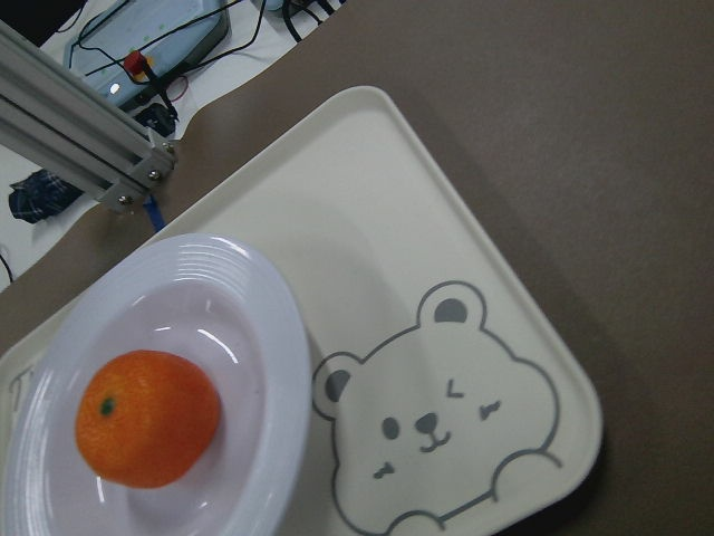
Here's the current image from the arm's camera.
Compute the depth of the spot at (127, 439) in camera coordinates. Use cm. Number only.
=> 23.5
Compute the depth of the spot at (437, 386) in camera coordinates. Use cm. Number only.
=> 24.7
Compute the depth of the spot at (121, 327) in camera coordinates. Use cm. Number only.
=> 31.5
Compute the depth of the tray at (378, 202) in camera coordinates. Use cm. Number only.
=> 30.1
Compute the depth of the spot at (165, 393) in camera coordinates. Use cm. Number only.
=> 24.6
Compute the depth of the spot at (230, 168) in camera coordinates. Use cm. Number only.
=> 36.5
